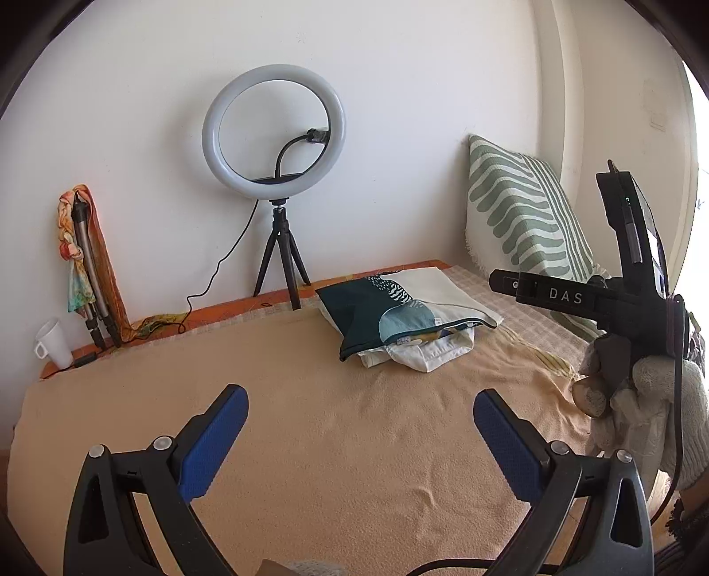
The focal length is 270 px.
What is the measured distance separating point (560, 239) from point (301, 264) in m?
0.819

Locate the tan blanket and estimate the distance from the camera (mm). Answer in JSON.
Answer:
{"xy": [336, 442], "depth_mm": 282}

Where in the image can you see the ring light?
[274,129]

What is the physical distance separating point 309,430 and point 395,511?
0.137 meters

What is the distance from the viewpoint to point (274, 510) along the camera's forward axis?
0.203m

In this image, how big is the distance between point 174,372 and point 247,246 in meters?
0.288

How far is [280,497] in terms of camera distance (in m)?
0.217

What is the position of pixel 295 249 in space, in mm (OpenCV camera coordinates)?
(-127, -116, 546)

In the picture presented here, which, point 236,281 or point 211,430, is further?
point 236,281

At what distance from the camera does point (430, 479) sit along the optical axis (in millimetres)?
240

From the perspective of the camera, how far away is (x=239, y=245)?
1.663 ft

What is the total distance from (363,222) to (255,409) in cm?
47.8

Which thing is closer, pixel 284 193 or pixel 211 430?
pixel 211 430

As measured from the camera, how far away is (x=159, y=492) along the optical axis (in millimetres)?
43

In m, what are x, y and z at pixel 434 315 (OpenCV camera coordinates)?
(0.121, 0.015, 0.414)

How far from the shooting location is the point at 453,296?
468 millimetres

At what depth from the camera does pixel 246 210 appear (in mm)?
479

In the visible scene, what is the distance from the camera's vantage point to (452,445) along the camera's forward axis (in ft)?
0.901

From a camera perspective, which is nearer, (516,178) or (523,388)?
(523,388)
